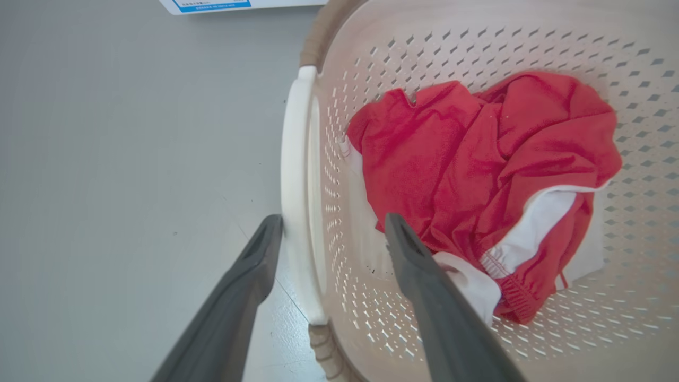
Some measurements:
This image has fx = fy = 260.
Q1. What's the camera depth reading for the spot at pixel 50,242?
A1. 28 centimeters

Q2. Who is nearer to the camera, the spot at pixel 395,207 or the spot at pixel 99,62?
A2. the spot at pixel 395,207

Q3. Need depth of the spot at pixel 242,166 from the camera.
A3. 29 centimeters

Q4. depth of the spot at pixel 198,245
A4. 28 centimeters

